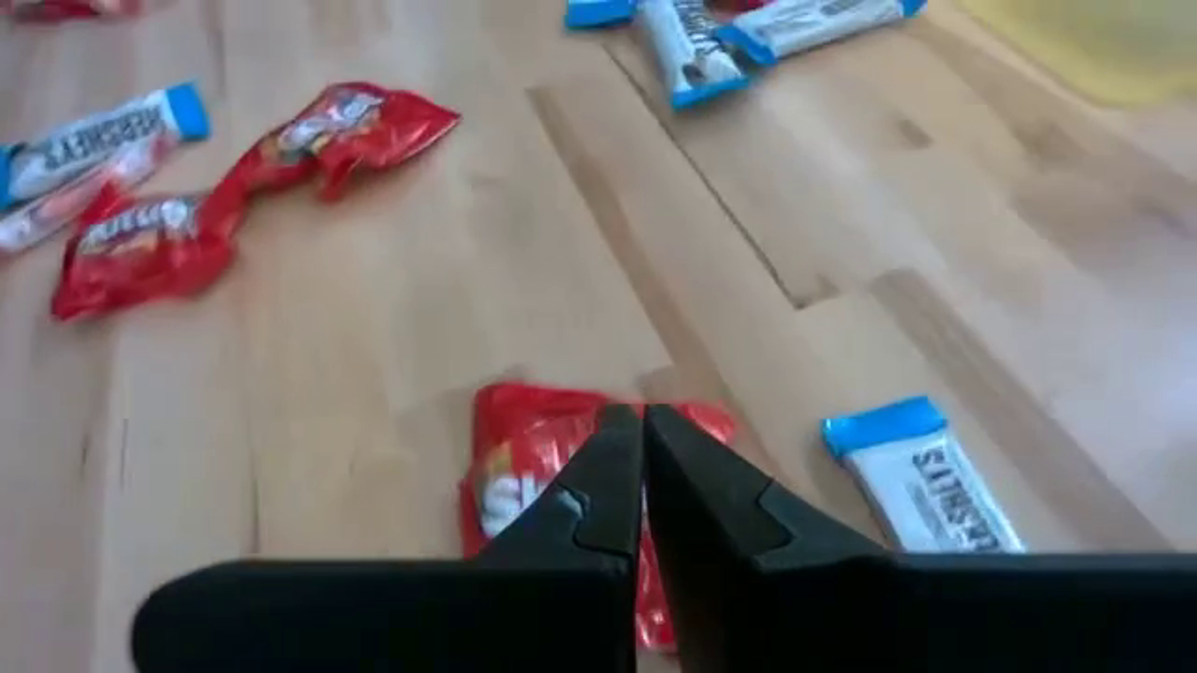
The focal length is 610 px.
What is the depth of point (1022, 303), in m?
0.188
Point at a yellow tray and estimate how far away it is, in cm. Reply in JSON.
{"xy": [1115, 45], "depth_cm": 24.0}
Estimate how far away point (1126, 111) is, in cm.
22.6
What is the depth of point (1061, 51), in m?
0.240
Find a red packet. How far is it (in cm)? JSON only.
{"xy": [152, 243], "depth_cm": 22.3}
